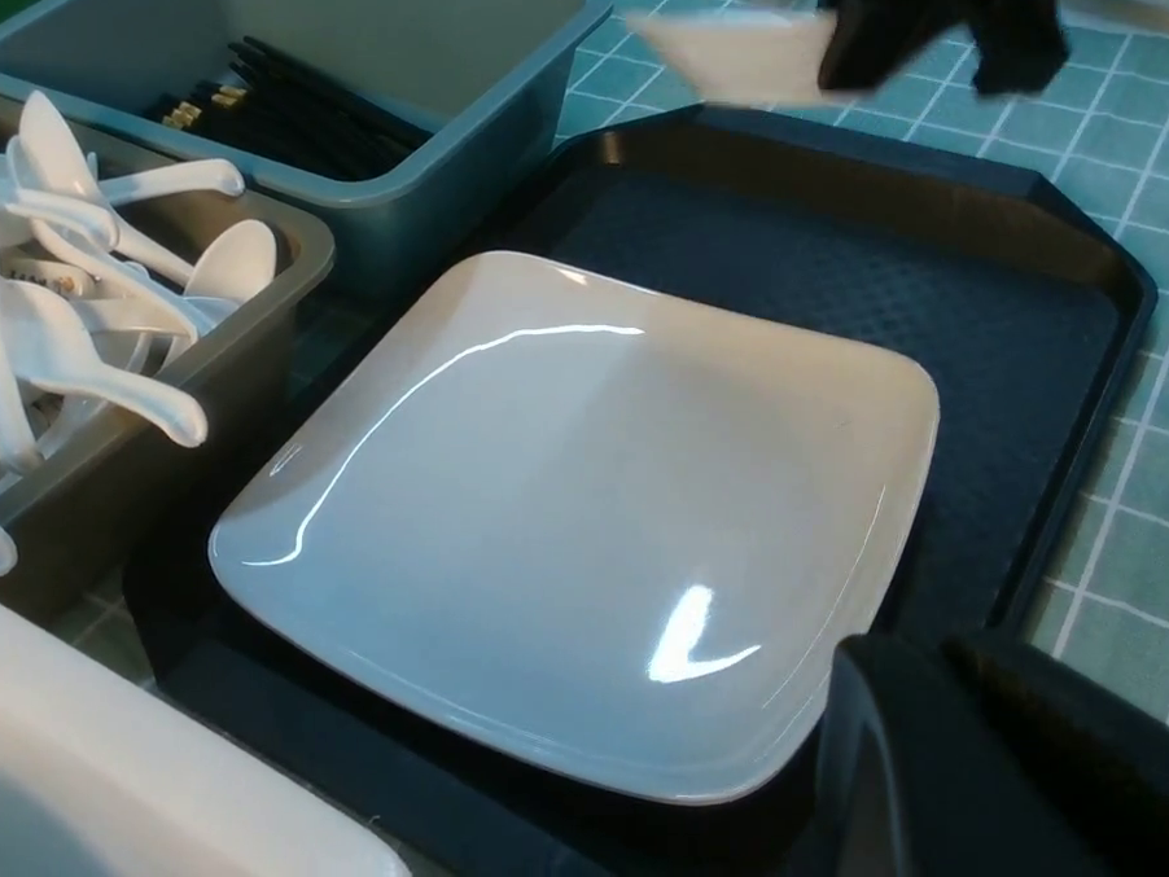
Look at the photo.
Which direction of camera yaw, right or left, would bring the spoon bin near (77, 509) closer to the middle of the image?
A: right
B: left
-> B: left
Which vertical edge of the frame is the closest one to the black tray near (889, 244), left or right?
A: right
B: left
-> A: right
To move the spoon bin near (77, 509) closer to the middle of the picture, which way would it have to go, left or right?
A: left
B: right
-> B: right
